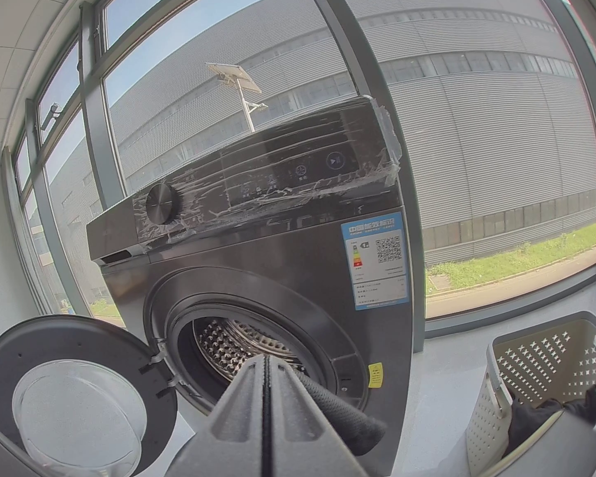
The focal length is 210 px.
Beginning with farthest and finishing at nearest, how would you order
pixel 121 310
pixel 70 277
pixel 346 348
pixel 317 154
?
pixel 70 277 > pixel 121 310 > pixel 346 348 > pixel 317 154

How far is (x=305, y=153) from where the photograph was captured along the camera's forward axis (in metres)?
0.23

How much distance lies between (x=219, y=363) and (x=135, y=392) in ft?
0.74

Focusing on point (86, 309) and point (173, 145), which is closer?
point (173, 145)

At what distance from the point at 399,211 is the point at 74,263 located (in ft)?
8.73

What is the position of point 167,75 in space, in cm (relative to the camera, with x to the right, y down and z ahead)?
(-68.0, -92.2, 86.9)

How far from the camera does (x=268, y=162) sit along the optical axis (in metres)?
0.24

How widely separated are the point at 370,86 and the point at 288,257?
713 millimetres

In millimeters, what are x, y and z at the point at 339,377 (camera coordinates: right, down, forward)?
(74, 223, 310)

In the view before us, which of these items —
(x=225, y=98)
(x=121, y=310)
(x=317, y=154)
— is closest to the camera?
(x=317, y=154)

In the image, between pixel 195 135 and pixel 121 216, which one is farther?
pixel 195 135

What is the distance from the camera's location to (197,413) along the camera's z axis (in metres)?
0.43

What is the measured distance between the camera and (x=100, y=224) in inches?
12.94

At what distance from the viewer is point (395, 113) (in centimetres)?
65.2

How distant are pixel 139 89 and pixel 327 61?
3.623ft

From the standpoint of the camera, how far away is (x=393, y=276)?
0.812ft

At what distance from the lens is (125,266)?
1.099 feet

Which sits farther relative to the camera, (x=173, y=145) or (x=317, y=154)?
(x=173, y=145)

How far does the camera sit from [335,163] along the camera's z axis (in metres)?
0.22

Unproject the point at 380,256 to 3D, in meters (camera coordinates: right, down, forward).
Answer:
(0.096, 0.020, 0.245)

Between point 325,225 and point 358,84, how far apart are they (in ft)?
2.42

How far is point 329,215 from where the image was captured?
24.3cm

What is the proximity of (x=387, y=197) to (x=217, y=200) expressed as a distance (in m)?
0.20
